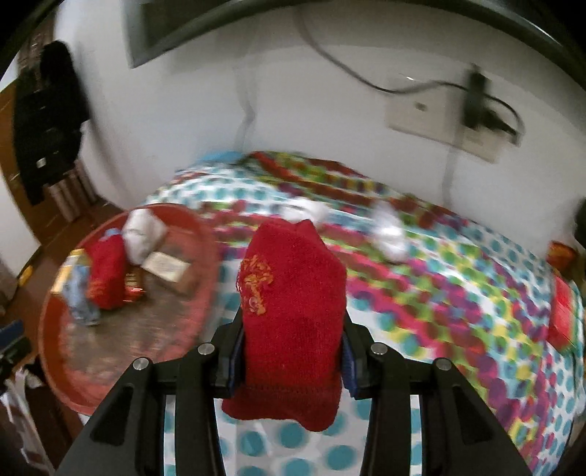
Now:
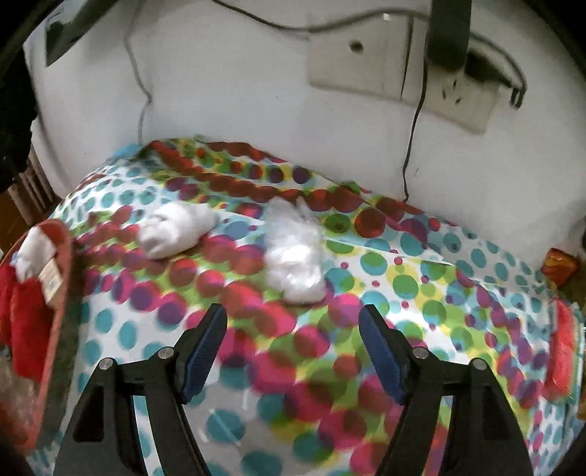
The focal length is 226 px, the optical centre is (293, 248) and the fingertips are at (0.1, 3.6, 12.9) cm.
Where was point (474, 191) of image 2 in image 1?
[490, 199]
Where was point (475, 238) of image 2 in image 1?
[492, 233]
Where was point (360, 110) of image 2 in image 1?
[420, 147]
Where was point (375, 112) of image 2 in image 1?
[429, 148]
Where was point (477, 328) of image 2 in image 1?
[495, 286]
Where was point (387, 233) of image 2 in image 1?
[436, 226]
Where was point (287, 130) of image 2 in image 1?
[370, 155]
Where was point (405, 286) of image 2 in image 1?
[449, 258]
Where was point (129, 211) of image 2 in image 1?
[243, 203]
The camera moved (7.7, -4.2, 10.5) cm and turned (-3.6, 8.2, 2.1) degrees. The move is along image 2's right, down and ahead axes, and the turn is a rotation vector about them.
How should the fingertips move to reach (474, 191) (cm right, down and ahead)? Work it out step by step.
In image 1: (490, 199)
Lens distortion: too large to triangulate
Depth ~ 17.1 cm
Right of the camera ~ 18.7 cm
Down from the camera ~ -5.9 cm
Offset = (right, down, depth) - fingertips = (18.7, -5.9, 17.1) - (0.1, 3.6, 12.9) = (18.6, -9.5, 4.2) cm
Is that point where the fingertips would close? no
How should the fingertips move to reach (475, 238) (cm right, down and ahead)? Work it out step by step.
In image 1: (492, 233)
Lens distortion: too large to triangulate
Depth ~ 19.4 cm
Right of the camera ~ 20.7 cm
Down from the camera ~ -1.1 cm
Offset = (right, down, depth) - fingertips = (20.7, -1.1, 19.4) - (0.1, 3.6, 12.9) = (20.6, -4.7, 6.5) cm
Is that point where the fingertips would close? no
